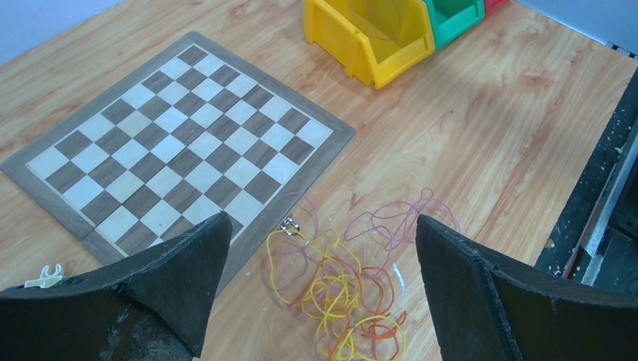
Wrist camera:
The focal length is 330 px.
Q1. Ignoring left and right, is the yellow bin at pixel (x=393, y=41) up or down from the chessboard at pixel (x=200, y=139) in the picture?
A1. up

Q2. If the robot picked up the yellow bin at pixel (x=393, y=41), which horizontal direction would it need to carry it to reach the chessboard at pixel (x=200, y=139)?
A2. left

